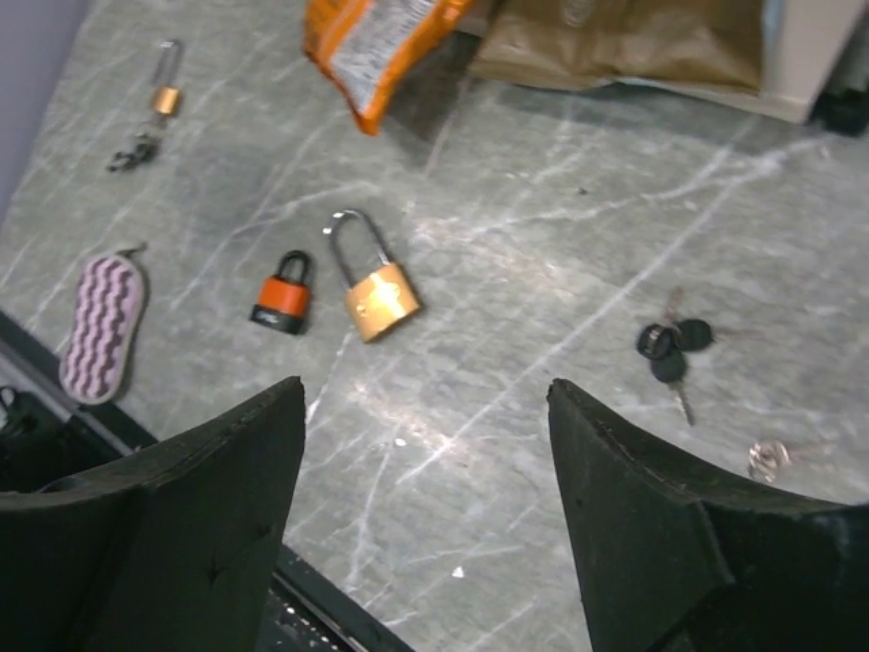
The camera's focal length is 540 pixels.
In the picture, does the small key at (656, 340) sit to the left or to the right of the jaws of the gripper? right
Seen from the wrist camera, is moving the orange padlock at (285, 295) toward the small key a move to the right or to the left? right
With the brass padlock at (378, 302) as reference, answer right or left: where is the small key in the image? right
